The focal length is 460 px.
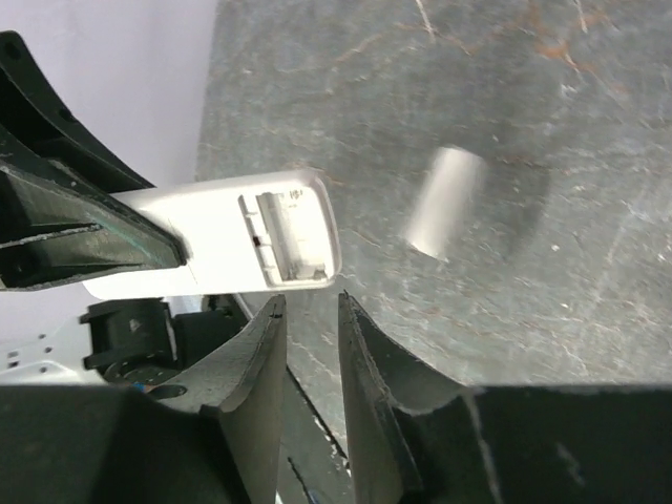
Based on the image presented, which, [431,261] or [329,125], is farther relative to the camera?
[329,125]

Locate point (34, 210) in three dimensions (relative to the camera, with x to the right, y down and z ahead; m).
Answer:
(-0.130, -0.018, 0.188)

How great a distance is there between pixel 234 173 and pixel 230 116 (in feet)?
0.229

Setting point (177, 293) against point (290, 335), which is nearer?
point (177, 293)

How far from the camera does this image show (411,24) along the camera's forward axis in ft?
0.913

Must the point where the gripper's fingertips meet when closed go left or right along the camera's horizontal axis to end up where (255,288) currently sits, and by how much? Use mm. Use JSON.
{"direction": "left", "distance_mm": 29}

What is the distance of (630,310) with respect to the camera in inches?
7.21

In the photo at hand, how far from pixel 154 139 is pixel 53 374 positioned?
15.24 inches

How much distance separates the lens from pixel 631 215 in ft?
0.597

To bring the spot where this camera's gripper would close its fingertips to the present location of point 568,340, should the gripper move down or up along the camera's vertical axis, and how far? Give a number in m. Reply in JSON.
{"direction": "down", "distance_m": 0.022}

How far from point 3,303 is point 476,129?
727 mm

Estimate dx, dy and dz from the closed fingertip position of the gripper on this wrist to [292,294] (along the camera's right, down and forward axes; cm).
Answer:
(-3.2, 2.1, 26.0)

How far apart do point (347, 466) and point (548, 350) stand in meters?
0.201

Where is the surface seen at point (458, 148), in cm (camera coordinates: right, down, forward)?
(6.7, -5.7, 25.2)

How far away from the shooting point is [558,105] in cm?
20.5

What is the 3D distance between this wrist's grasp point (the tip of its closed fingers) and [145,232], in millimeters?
88

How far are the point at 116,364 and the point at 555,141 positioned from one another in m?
0.393

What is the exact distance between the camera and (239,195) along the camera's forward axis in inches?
7.15

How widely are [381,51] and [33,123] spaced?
210mm

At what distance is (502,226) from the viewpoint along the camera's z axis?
23.0cm

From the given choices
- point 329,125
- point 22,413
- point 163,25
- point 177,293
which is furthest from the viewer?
point 163,25

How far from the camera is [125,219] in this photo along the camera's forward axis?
0.613ft

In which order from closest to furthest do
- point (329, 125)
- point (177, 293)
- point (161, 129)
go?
point (177, 293) → point (329, 125) → point (161, 129)

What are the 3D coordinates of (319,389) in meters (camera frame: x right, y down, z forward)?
(-0.014, 0.114, 0.376)

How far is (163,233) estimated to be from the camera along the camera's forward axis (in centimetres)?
19.4

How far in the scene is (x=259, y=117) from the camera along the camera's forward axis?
45.6cm

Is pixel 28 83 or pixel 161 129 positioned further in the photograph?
pixel 161 129
